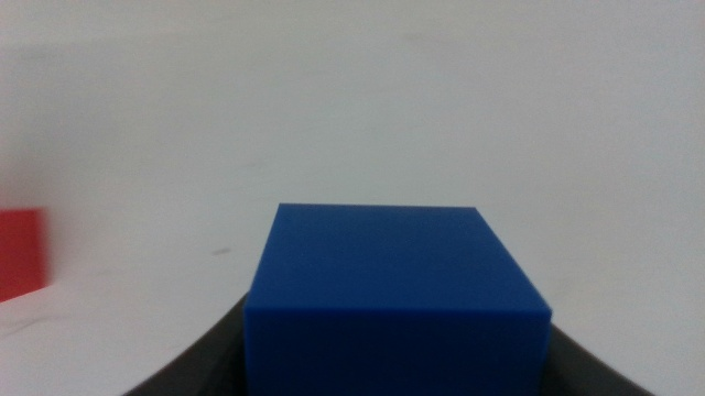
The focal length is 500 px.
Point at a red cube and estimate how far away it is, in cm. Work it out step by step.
Location: (22, 255)
Edge pixels: (25, 208), (25, 294)
Size in the image = 294 - 208 = 86 px
Actual size ≈ 5.0 cm
Distance = focal length · actual size / size in the image = 500 · 5.0 / 86 = 29.1 cm
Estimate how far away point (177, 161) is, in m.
0.314
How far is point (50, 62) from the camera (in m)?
0.312
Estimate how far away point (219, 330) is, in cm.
9.6
